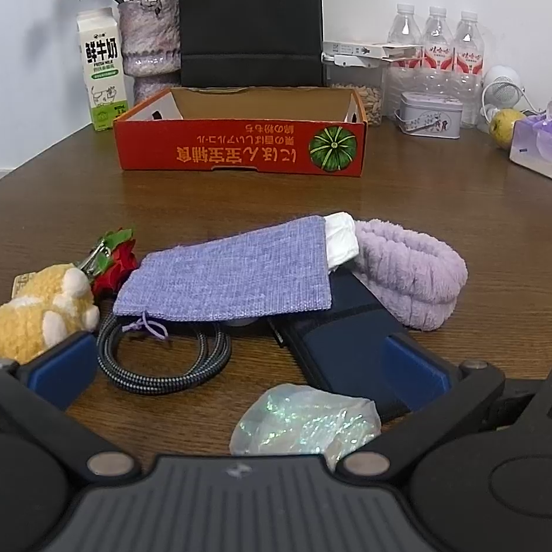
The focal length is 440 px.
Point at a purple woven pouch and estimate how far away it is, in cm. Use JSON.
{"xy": [273, 270], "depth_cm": 28.8}
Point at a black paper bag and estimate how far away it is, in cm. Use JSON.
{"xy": [250, 3], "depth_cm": 66.8}
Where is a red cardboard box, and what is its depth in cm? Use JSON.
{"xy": [276, 129], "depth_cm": 51.7}
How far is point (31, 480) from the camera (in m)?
0.048
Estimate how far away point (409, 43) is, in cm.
71.2
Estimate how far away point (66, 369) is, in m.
0.103
